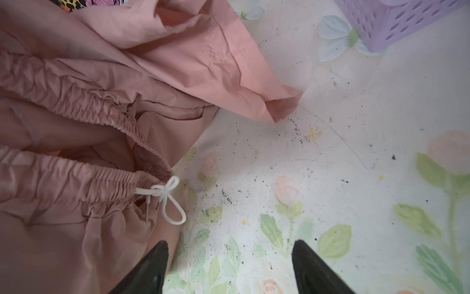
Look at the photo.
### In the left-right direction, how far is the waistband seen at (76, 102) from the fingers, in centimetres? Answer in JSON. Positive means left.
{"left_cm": 13.8}

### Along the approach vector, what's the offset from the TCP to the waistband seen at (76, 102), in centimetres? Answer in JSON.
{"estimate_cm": 9.3}

